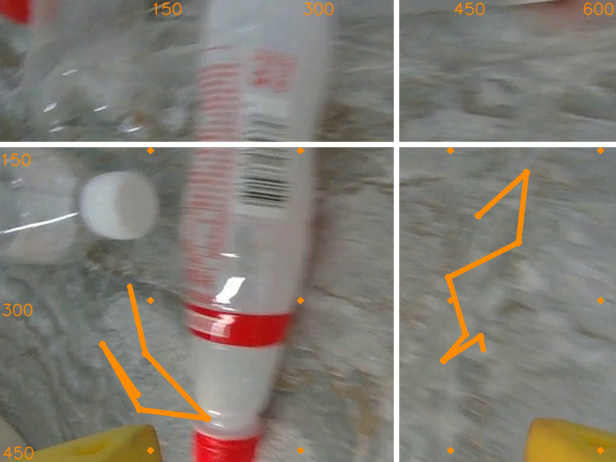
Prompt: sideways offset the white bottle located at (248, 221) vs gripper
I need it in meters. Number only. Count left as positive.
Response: +0.035

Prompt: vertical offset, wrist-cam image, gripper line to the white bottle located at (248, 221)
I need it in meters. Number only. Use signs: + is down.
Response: -0.012

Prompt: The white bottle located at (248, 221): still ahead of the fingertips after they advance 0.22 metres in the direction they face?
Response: no

